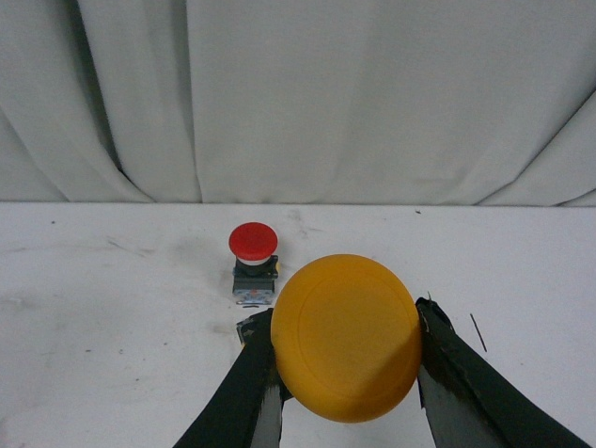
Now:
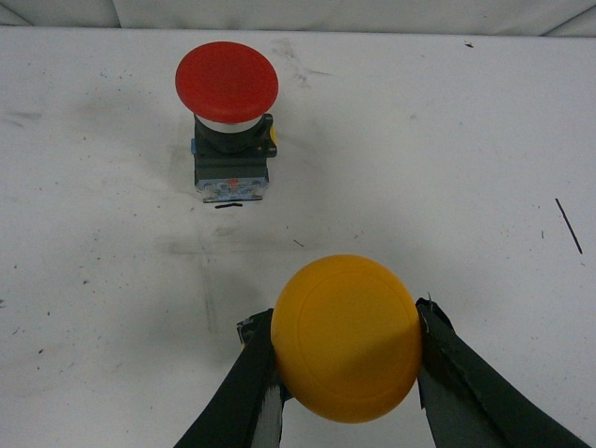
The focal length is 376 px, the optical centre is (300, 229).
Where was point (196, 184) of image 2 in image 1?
[233, 292]
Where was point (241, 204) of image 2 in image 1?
[258, 306]
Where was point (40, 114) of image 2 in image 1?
[153, 250]
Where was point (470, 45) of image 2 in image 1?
[419, 212]
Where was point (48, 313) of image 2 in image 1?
[144, 359]
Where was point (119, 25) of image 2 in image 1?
[202, 202]
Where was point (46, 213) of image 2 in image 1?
[149, 304]
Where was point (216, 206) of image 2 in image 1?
[243, 306]
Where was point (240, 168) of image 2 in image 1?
[257, 283]
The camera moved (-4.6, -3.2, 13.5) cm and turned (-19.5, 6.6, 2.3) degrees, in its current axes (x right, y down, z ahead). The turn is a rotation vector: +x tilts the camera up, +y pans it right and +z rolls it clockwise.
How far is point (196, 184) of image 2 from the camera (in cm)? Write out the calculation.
In image 1: (233, 292)
Lens distortion: small
With the camera's turn undone = (233, 292) rotated by (19.5, -6.6, -2.3) degrees = (187, 166)
Parallax in y = 166 - 184 = -18 px
Pixels from centre = 166 - 229 = -63 px
Depth = (focal length * move down - pixels from centre * move ahead) / parallax = (376 * (-3.2) - (-63) * 13.5) / (-18) = (-1203.2 - (-850.5)) / (-18) = -352.7 / (-18) = 19.6 cm
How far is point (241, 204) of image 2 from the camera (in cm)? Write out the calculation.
In image 1: (258, 306)
Lens distortion: small
With the camera's turn undone = (258, 306) rotated by (19.5, -6.6, -2.3) degrees = (214, 179)
Parallax in x = 214 - 241 = -27 px
Pixels from centre = 214 - 300 = -86 px
Depth = (focal length * move right - pixels from centre * move ahead) / parallax = (376 * (-4.6) - (-86) * 13.5) / (-27) = (-1729.6 - (-1161)) / (-27) = -568.6 / (-27) = 21.1 cm
